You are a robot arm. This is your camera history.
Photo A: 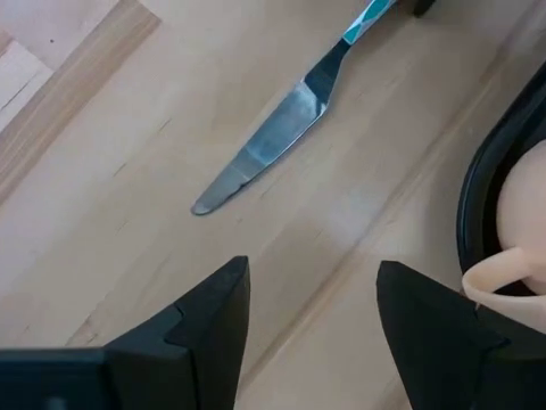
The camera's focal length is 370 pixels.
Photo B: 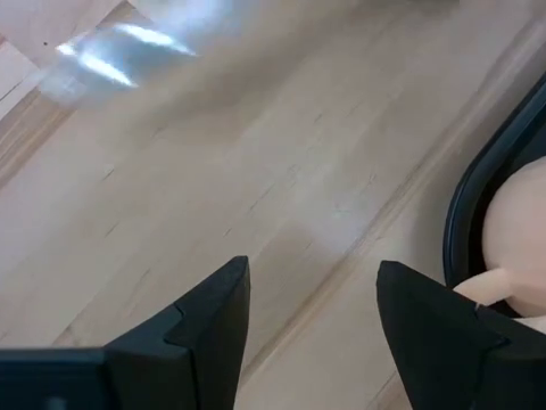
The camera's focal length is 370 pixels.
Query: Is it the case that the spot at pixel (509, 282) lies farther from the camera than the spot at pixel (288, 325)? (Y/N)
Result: N
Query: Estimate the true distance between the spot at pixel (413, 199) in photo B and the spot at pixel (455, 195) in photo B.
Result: It's about 0.022 meters.
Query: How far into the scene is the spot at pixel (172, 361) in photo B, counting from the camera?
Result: About 0.050 meters.
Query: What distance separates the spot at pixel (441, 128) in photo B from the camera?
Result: It's 0.188 meters away.
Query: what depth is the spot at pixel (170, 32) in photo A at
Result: Depth: 0.184 meters.
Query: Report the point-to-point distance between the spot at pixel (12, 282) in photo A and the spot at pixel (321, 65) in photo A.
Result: Best guess: 0.184 meters.
